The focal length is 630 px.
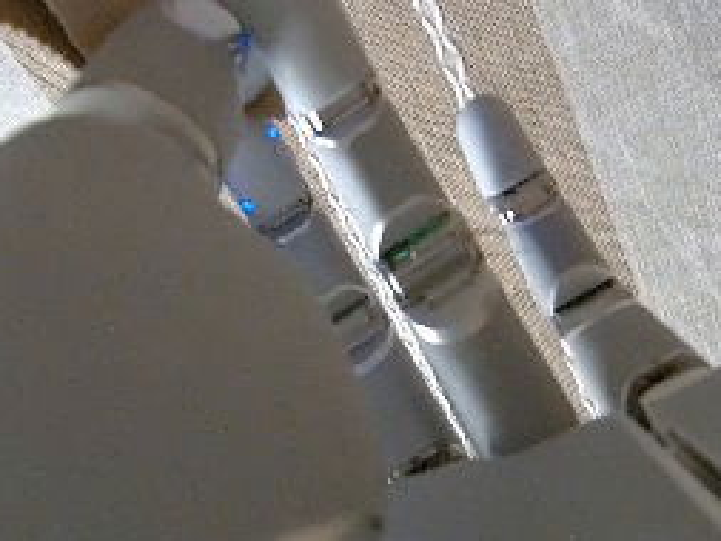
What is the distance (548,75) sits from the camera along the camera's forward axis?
383 millimetres

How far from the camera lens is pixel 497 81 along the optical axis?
391mm

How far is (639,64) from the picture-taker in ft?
1.212

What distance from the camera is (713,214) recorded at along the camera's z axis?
39.3 centimetres

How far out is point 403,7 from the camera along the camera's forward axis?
1.262ft

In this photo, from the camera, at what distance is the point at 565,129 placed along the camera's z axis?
15.48 inches

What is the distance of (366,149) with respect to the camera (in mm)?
107

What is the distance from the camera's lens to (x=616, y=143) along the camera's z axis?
0.390 metres
